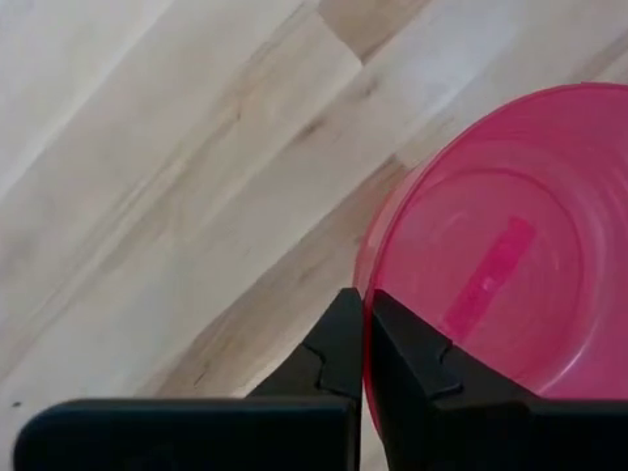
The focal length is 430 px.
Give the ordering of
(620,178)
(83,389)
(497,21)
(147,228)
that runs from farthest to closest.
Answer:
(83,389), (147,228), (497,21), (620,178)

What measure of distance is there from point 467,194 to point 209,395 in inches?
8.27

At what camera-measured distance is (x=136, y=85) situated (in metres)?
0.227

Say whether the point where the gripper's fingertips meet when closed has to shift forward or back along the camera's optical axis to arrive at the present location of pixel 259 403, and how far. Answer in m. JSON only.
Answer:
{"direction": "back", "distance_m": 0.073}

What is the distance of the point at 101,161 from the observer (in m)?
0.237

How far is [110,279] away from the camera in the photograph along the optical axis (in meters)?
0.253

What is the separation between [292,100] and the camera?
0.744 feet

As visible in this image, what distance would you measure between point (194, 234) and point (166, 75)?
0.286 feet

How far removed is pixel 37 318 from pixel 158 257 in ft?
0.289

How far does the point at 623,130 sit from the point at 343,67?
13.8cm

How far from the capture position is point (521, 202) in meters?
0.142

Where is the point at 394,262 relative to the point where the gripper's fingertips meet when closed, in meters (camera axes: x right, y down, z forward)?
(0.013, -0.012, 0.025)

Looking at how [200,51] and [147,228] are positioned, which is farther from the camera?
[147,228]

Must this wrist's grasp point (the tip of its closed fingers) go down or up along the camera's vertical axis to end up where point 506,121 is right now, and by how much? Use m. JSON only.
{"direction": "up", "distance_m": 0.055}

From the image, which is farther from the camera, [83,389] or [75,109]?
[83,389]

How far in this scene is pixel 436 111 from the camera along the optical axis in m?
0.226

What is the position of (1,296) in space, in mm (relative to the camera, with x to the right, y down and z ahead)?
(-189, 37, 257)

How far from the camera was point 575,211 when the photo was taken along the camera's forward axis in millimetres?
141

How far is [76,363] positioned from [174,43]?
20.0 cm

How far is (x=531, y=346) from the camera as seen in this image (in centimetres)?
14.8

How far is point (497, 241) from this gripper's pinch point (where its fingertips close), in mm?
63

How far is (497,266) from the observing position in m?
0.144

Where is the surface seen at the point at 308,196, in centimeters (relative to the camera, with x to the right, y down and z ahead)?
(-0.3, -2.2, 23.8)

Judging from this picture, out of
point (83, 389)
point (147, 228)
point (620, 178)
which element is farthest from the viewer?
point (83, 389)

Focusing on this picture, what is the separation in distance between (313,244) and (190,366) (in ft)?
0.363

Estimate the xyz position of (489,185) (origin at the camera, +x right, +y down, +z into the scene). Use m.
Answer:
(0.058, -0.017, 0.139)
